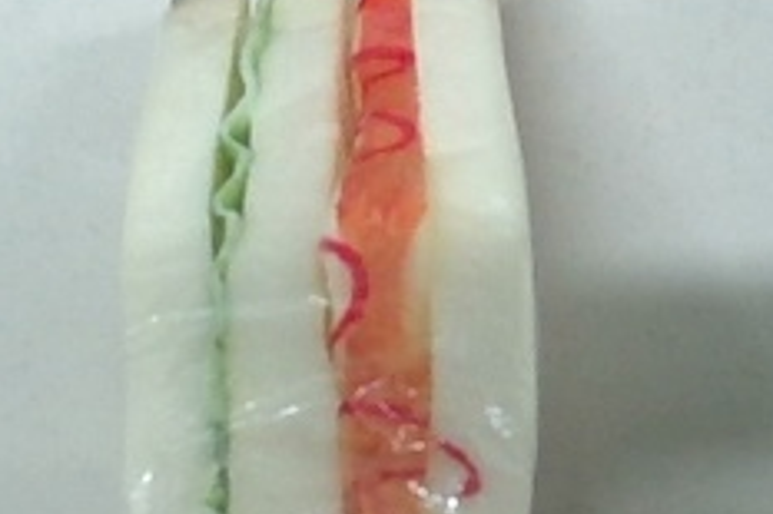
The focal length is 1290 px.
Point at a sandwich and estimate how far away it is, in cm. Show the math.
Location: (340, 469)
Edge pixels: (127, 475), (532, 467)
Size in the image = √((532 - 127)² + (475 - 467)²) = 405 px
Physical size ≈ 4.5 cm
Distance = focal length · physical size / size in the image = 1290 · 4.5 / 405 = 14.3 cm
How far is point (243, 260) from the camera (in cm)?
14.8
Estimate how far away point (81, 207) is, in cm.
22.6
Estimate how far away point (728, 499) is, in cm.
22.6
